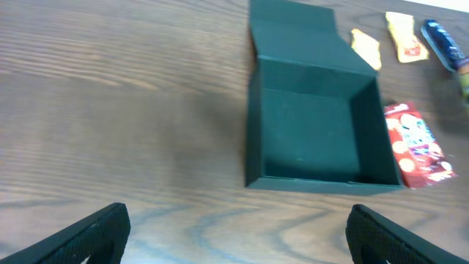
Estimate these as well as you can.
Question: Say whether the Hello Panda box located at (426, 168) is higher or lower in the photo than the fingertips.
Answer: higher

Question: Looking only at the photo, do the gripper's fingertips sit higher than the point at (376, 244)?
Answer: yes

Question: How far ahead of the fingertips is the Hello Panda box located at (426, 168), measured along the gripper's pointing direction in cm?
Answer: 24.1

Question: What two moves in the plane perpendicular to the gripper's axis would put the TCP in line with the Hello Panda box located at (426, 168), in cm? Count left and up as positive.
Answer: (-30.2, -14.4)

